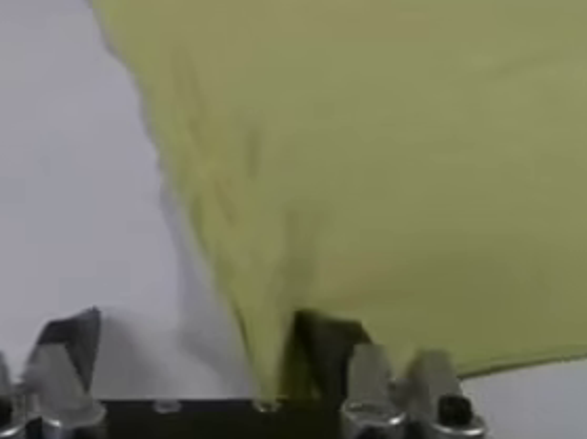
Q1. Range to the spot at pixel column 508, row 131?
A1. About 36.2 cm.

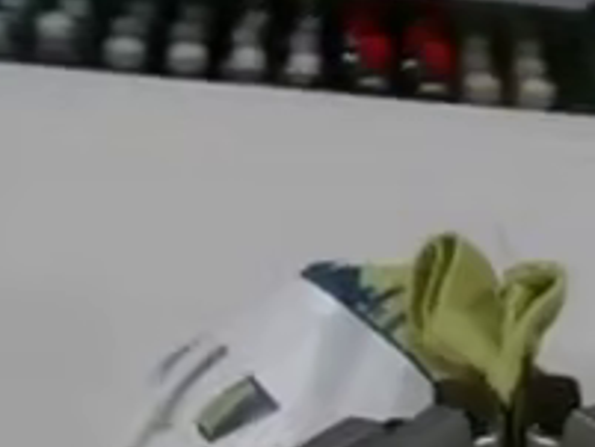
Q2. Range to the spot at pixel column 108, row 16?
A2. About 126.5 cm.

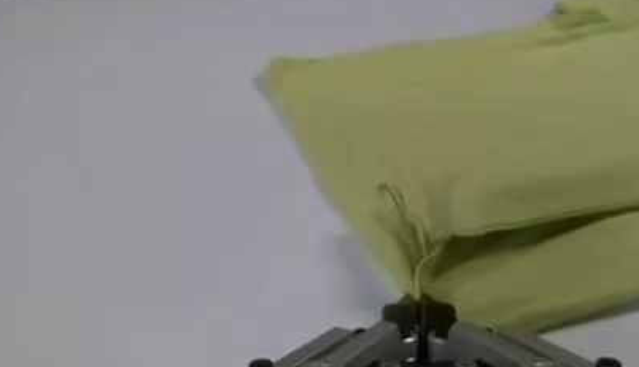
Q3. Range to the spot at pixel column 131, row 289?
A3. About 25.2 cm.

